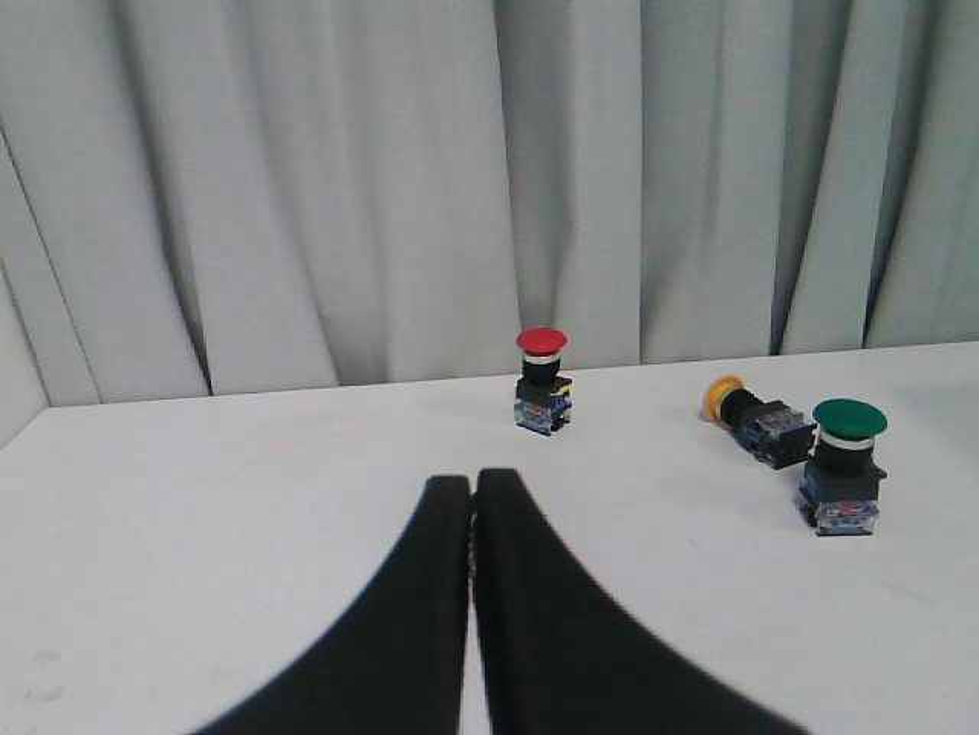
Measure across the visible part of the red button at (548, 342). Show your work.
Actual span ≈ 3.7 cm
Edge pixels: (517, 342), (566, 342)
Apparent span = 566 - 517 = 49 px
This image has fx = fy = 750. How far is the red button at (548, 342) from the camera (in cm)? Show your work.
Distance = focal length × actual span / apparent span = 750 × 3.7 / 49 = 56.6 cm
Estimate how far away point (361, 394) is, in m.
0.664
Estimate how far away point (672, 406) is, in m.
0.611
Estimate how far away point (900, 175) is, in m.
0.634
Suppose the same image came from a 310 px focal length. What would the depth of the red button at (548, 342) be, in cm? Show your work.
Distance = focal length × actual span / apparent span = 310 × 3.7 / 49 = 23.4 cm
